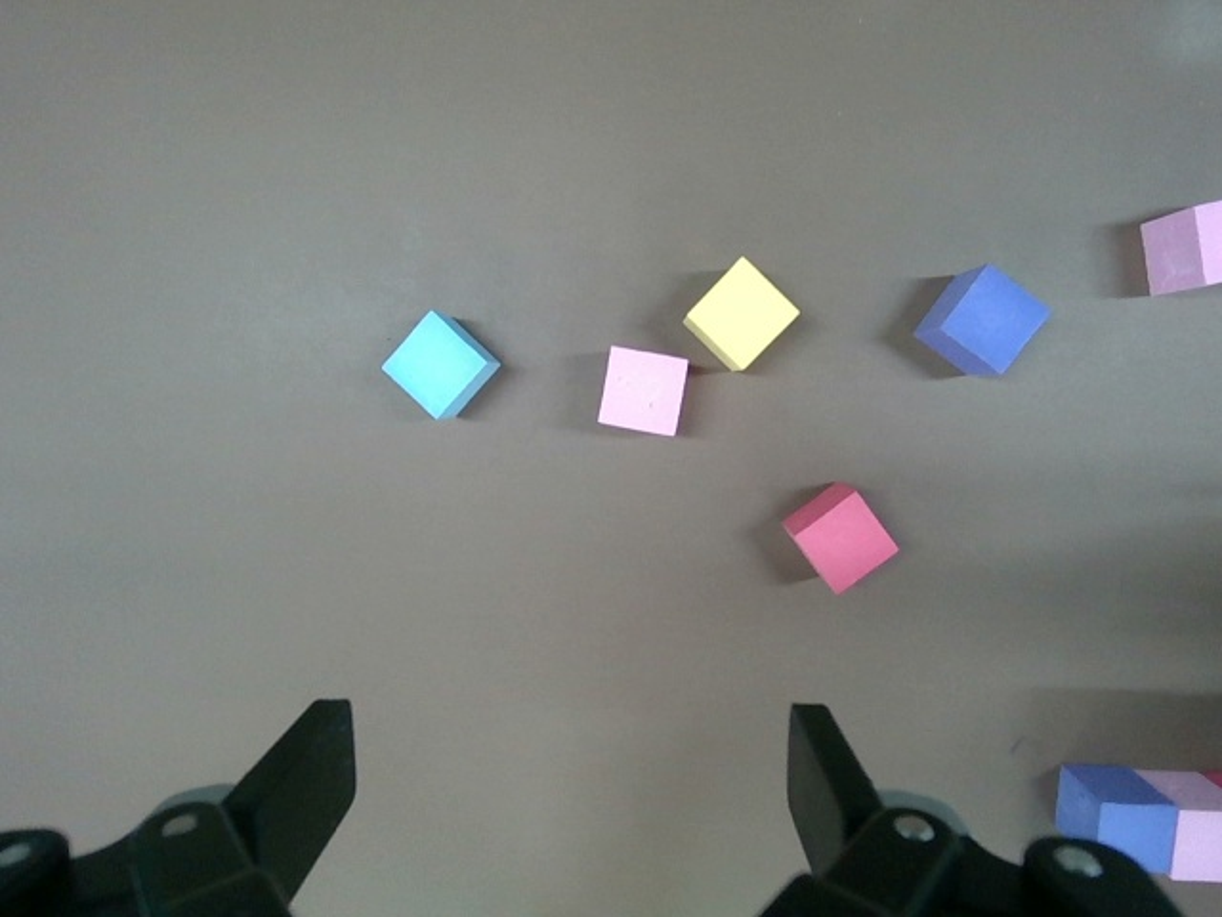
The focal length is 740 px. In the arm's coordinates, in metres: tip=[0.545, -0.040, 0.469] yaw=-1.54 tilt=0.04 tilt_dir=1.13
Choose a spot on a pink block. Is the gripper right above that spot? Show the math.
Pink block: pixel (642, 390)
Spot straight below the gripper: (625, 499)
Gap right in the image ~ 0.017 m
Gap up in the image ~ 0.091 m
Image right, in the arm's axes = (cos(yaw), sin(yaw)) = (cos(-1.54), sin(-1.54)) = (0.031, -1.000)
Image up, in the arm's axes = (-sin(yaw), cos(yaw)) = (1.000, 0.031)
Move = gap right * image right + gap up * image up = 0.017 * (0.031, -1.000) + 0.091 * (1.000, 0.031) = (0.092, -0.014) m
Goal = tip + move = (0.545, -0.040) + (0.092, -0.014) = (0.637, -0.054) m
Length of the move = sqrt(0.092**2 + (-0.014)**2) = 0.093 m
Lined up (within 0.02 m)? 0.093 >= 0.02, so no
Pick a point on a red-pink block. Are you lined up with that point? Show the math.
Red-pink block: pixel (837, 530)
Spot straight below the gripper: (625, 499)
Gap right in the image ~ 0.165 m
Gap up in the image ~ -0.020 m
Image right, in the arm's axes = (cos(yaw), sin(yaw)) = (cos(-1.54), sin(-1.54)) = (0.031, -1.000)
Image up, in the arm's axes = (-sin(yaw), cos(yaw)) = (1.000, 0.031)
Move = gap right * image right + gap up * image up = 0.165 * (0.031, -1.000) + (-0.020) * (1.000, 0.031) = (-0.015, -0.166) m
Goal = tip + move = (0.545, -0.040) + (-0.015, -0.166) = (0.530, -0.206) m
Length of the move = sqrt((-0.015)**2 + (-0.166)**2) = 0.167 m
Lined up (within 0.02 m)? 0.167 >= 0.02, so no
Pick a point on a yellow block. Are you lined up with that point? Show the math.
Yellow block: pixel (745, 314)
Spot straight below the gripper: (625, 499)
Gap right in the image ~ 0.096 m
Gap up in the image ~ 0.146 m
Image right, in the arm's axes = (cos(yaw), sin(yaw)) = (cos(-1.54), sin(-1.54)) = (0.031, -1.000)
Image up, in the arm's axes = (-sin(yaw), cos(yaw)) = (1.000, 0.031)
Move = gap right * image right + gap up * image up = 0.096 * (0.031, -1.000) + 0.146 * (1.000, 0.031) = (0.149, -0.091) m
Goal = tip + move = (0.545, -0.040) + (0.149, -0.091) = (0.694, -0.131) m
Length of the move = sqrt(0.149**2 + (-0.091)**2) = 0.175 m
Lined up (within 0.02 m)? 0.175 >= 0.02, so no
